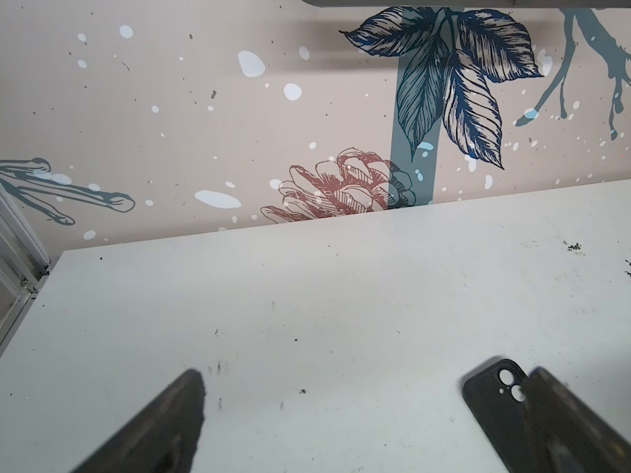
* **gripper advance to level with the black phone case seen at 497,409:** 15.2 centimetres
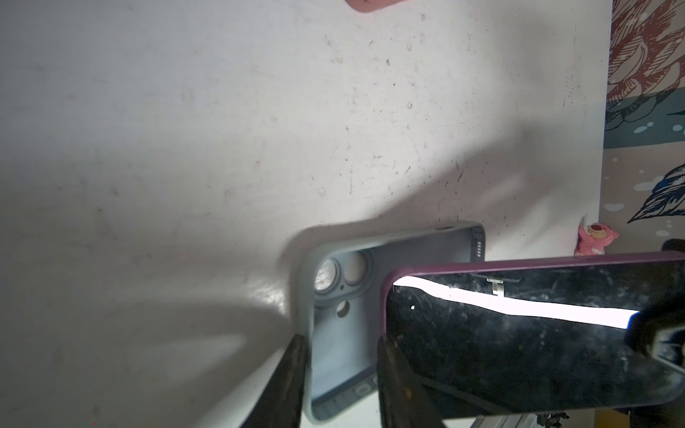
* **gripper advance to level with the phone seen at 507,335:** 1.1 centimetres
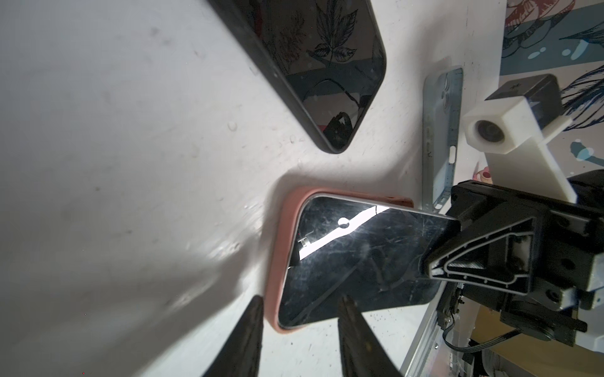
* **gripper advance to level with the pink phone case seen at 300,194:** 2.9 centimetres
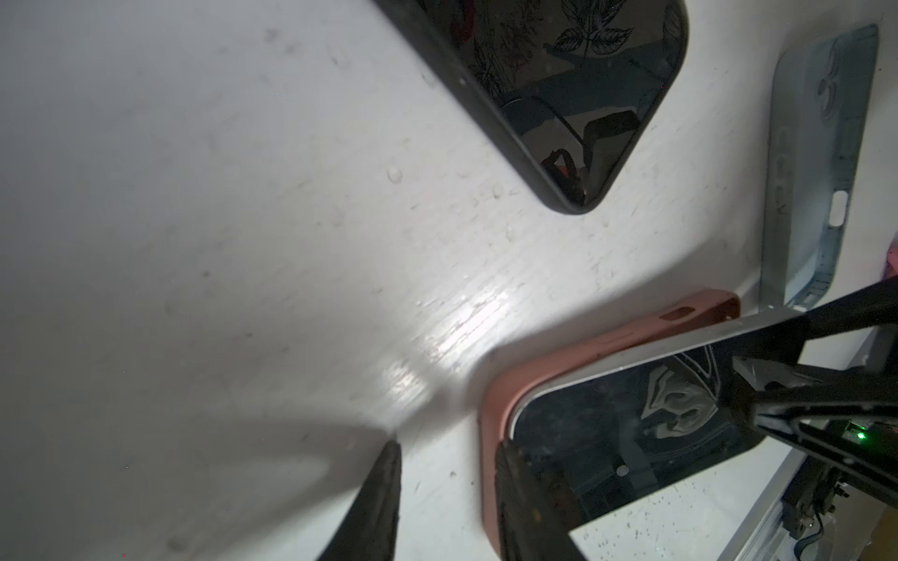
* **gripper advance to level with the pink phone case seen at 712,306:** 5.3 centimetres
